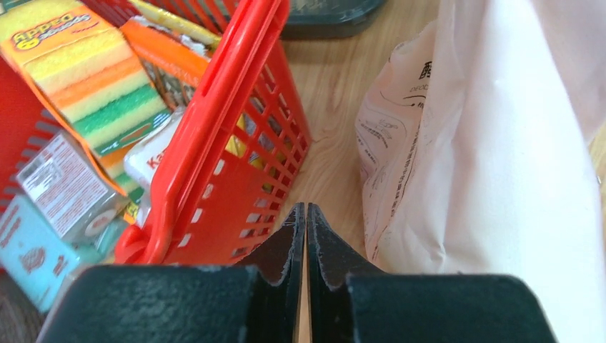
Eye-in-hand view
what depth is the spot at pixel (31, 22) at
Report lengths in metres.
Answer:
That's 0.246 m.
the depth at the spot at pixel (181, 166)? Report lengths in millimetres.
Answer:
Around 126 mm.
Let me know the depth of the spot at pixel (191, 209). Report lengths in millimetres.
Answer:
Roughly 141 mm from the viewpoint.
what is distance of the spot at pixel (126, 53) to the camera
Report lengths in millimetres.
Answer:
The camera is 248 mm from the spot at pixel (126, 53).
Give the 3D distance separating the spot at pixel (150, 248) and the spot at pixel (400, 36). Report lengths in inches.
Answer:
Straight line: 13.9 in.
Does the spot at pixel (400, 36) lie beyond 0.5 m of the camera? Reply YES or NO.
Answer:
NO
